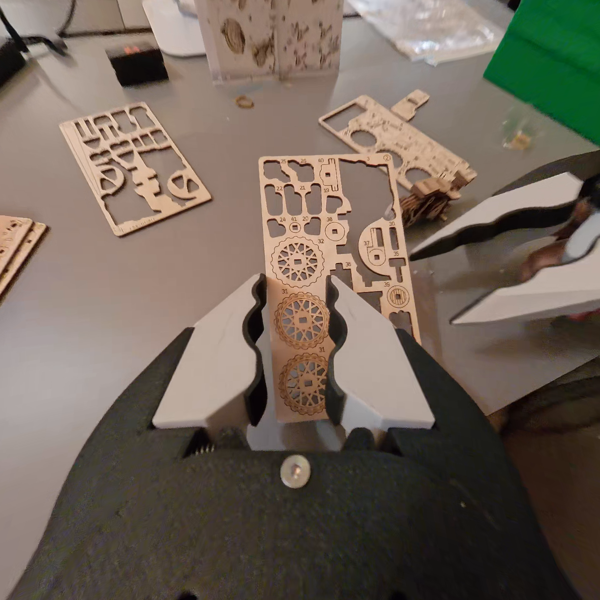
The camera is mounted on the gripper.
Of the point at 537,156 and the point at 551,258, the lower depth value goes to the point at 551,258.
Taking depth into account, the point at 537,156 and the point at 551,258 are twenty-four centimetres apart.
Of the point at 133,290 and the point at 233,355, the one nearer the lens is the point at 233,355.
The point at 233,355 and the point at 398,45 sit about fifty-five centimetres from each other.
